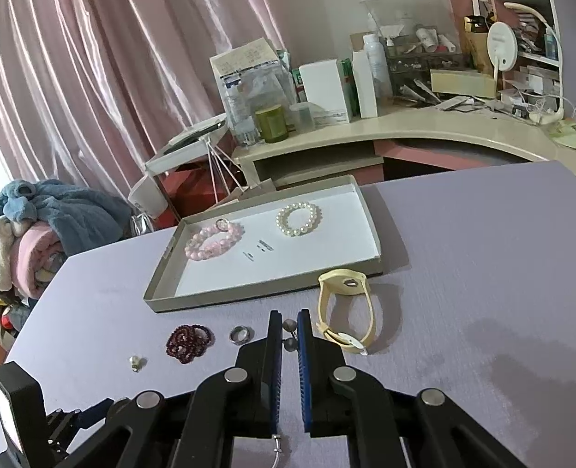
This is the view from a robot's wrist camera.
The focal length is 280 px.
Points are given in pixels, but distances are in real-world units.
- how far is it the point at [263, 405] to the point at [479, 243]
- 0.315 m
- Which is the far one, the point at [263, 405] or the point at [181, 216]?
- the point at [181, 216]
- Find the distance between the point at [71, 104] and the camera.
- 0.882 m
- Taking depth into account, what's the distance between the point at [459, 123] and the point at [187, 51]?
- 0.940 m
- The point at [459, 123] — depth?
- 0.597 m
